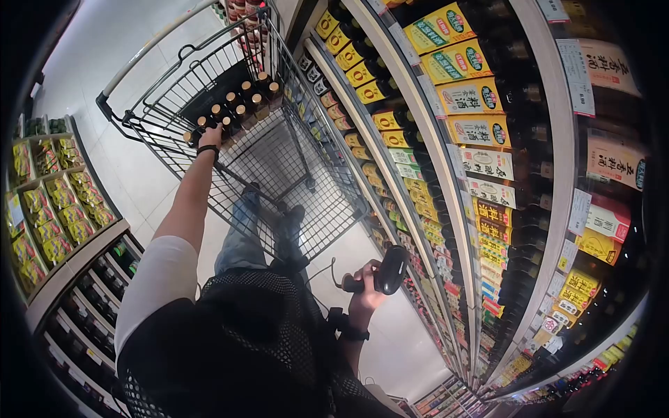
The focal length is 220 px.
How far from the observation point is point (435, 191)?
632 millimetres

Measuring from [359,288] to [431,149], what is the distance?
1.187 feet

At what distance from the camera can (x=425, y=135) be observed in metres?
0.423

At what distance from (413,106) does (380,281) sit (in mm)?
361

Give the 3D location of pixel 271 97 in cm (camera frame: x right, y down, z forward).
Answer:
(-21.7, -38.1, 67.4)

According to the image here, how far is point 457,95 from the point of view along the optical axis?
303 millimetres

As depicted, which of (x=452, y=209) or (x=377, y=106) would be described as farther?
(x=377, y=106)

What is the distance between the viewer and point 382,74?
46.5 centimetres

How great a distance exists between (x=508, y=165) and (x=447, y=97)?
17.3 centimetres

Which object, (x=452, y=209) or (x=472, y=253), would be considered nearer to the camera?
(x=452, y=209)

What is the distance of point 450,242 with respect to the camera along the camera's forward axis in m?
0.723

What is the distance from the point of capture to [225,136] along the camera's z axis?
0.663m

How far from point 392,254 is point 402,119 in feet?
1.168

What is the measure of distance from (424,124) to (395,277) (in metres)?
0.322

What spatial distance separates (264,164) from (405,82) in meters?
0.696

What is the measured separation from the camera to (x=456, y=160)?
1.377 ft

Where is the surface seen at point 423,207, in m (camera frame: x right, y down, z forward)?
(0.329, 0.010, 0.733)

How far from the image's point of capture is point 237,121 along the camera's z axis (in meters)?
0.651

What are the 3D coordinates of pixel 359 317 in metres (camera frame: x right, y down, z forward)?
(0.056, 0.233, 0.400)

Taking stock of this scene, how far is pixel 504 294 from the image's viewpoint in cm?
52.2
